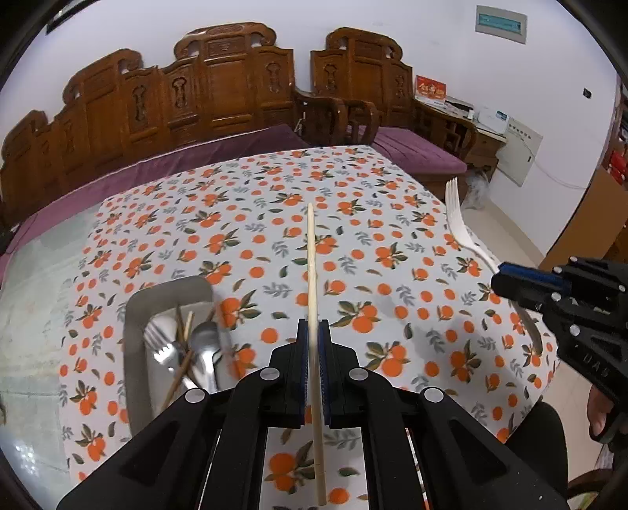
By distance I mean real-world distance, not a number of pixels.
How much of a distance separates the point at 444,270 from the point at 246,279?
1.047 feet

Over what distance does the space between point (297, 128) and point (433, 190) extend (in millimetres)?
726

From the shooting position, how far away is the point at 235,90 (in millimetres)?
924

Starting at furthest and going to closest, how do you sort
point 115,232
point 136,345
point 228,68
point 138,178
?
point 228,68
point 138,178
point 115,232
point 136,345

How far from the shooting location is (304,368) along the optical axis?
8.6 centimetres

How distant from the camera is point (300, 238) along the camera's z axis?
39.4cm

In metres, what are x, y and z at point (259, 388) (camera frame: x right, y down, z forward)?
(-0.018, 0.041, 0.072)

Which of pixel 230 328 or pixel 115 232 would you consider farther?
pixel 115 232

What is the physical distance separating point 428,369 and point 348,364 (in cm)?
23.0

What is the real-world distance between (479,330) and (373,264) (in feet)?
0.66

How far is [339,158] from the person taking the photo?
61.9cm

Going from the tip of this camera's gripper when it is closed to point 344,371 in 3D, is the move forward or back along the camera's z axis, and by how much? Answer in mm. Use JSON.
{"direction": "back", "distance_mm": 46}

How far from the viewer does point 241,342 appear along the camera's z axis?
0.27 m

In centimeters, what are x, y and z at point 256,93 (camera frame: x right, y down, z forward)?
(-29.2, -88.1, 96.9)

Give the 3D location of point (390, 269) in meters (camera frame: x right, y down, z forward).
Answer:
(0.119, 0.004, 0.361)

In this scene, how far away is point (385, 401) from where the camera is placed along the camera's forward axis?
6.5 centimetres

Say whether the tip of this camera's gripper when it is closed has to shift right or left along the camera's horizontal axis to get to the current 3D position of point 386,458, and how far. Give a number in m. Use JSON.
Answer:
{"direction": "right", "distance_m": 0.018}

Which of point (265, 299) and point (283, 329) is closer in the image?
point (283, 329)

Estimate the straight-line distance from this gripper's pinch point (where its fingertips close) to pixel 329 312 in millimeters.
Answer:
178

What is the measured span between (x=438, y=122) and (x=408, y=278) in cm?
129.3

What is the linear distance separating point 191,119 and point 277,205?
36.99 inches

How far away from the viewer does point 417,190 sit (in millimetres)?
537

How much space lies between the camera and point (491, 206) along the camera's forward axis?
1.43 metres

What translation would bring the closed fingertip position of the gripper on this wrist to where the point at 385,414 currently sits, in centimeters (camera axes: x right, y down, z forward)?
(2.2, 0.9, -7.1)

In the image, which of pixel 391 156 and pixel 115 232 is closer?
pixel 115 232

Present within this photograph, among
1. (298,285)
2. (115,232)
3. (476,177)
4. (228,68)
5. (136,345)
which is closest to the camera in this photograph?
(136,345)

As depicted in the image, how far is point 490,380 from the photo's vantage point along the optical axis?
0.24 metres
